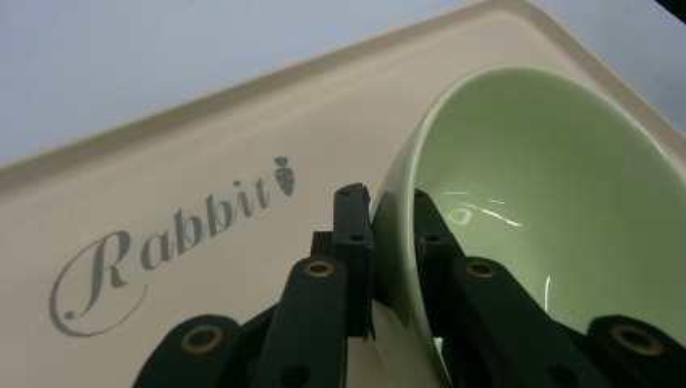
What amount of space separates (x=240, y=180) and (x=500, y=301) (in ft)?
0.399

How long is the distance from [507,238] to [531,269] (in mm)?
16

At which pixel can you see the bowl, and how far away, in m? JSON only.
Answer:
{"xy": [536, 201], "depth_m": 0.136}

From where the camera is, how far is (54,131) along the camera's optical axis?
0.145 m

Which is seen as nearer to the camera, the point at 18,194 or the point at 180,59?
the point at 18,194

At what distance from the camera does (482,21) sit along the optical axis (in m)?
0.263

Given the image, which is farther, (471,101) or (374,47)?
(374,47)

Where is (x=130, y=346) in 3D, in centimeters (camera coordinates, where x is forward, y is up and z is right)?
(11.8, -5.2, -7.2)

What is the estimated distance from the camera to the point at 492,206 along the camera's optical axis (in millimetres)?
149

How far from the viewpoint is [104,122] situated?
6.01 inches

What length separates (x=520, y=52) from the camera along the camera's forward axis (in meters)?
0.258

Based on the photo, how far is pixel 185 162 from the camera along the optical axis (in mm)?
152

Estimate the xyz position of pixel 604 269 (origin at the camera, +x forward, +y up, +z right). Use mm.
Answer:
(123, -26, 92)

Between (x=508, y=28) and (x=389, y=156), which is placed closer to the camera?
(x=389, y=156)

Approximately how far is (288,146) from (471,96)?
0.094 meters

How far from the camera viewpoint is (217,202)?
14.8cm

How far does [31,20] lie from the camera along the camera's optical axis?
16.6cm

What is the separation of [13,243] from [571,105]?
0.191 metres
